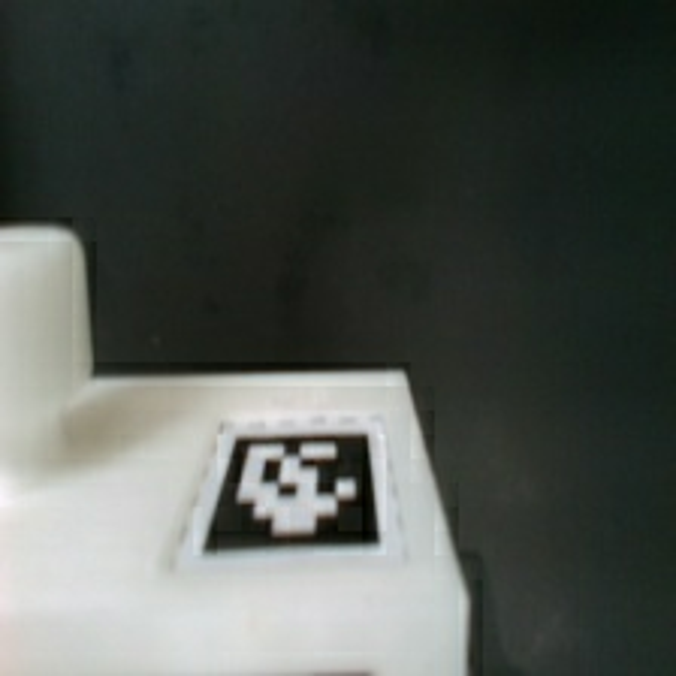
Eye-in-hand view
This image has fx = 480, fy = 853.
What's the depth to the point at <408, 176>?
13.0 cm.
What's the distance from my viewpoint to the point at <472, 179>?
12.9 cm.
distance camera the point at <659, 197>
12.9 cm.
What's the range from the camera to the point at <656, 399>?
13.7 cm.
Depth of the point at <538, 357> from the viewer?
13.6 cm.
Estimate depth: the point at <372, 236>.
13.2 cm.
